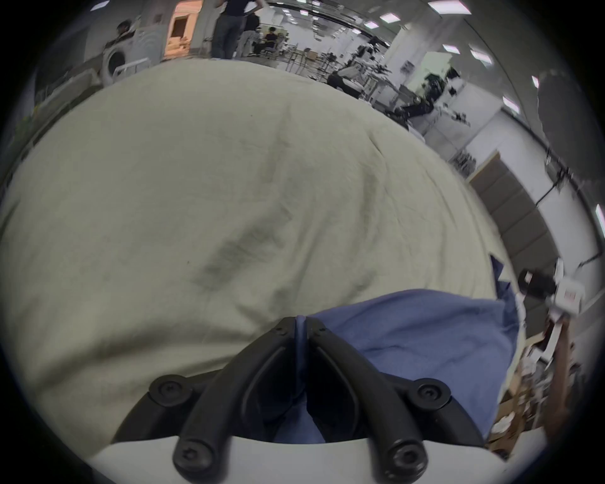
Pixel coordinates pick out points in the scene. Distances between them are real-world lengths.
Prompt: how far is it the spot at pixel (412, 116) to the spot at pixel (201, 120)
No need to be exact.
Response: 276 centimetres

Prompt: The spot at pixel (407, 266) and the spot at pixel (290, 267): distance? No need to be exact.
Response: 12 centimetres

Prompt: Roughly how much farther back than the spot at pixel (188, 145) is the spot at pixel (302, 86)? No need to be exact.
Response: 29 centimetres

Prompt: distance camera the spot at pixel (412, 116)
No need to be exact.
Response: 173 centimetres

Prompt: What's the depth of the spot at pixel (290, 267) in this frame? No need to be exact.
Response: 11 centimetres

